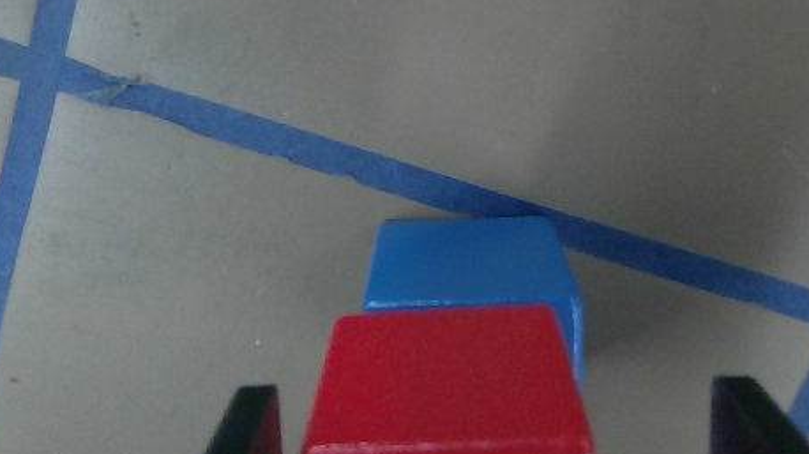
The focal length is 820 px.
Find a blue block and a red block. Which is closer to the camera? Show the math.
Blue block: pixel (468, 262), depth: about 20.0 cm
Red block: pixel (449, 431), depth: about 14.0 cm
Compare the depths: 14.0 < 20.0
Closer to the camera: red block
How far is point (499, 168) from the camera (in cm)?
22.4
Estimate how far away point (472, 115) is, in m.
0.22
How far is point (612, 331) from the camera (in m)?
0.23
